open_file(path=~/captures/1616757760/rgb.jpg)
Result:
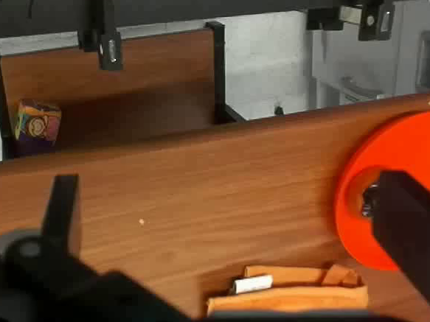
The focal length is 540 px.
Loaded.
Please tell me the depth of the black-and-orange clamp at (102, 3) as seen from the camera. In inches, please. Approx. 17.7 in
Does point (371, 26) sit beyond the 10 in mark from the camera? Yes
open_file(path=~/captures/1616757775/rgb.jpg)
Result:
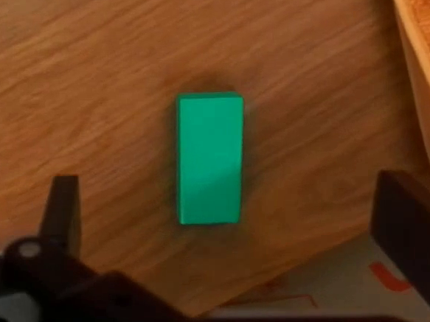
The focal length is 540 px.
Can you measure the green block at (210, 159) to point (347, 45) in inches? Approx. 3.4 in
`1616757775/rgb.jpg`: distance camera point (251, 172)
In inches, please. Approx. 11.2 in
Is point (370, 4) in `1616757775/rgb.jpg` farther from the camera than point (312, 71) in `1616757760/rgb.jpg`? No
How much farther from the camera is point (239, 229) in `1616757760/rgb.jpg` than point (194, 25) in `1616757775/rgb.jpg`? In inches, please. 12.5 in
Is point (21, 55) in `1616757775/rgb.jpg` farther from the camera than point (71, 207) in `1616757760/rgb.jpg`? Yes
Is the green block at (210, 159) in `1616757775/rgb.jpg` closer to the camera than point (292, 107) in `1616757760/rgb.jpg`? Yes
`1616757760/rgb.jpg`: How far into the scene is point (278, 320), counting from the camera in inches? Approx. 4.0 in
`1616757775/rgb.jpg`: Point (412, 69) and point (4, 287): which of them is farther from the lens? Point (412, 69)
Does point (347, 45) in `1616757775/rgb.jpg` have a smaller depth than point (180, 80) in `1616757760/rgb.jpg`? Yes
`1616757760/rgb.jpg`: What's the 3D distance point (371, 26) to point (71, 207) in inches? Approx. 18.8 in
